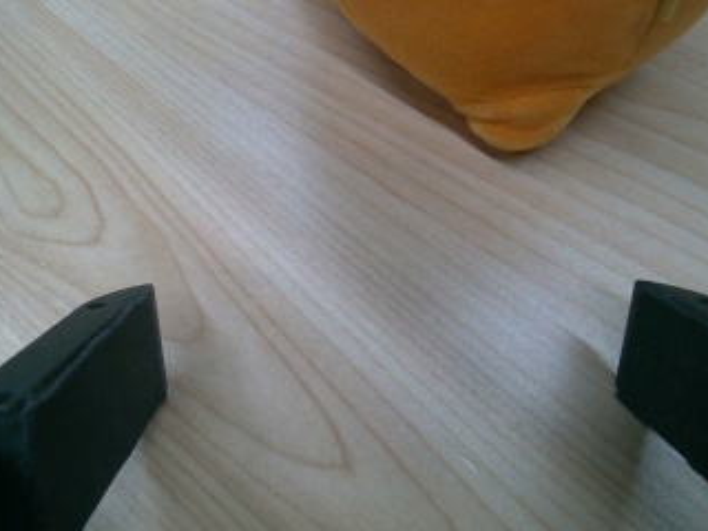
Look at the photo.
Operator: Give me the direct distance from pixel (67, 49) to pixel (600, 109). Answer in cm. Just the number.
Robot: 15.6
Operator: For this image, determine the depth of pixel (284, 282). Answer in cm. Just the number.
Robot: 10.9
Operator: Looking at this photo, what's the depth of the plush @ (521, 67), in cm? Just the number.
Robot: 10.1
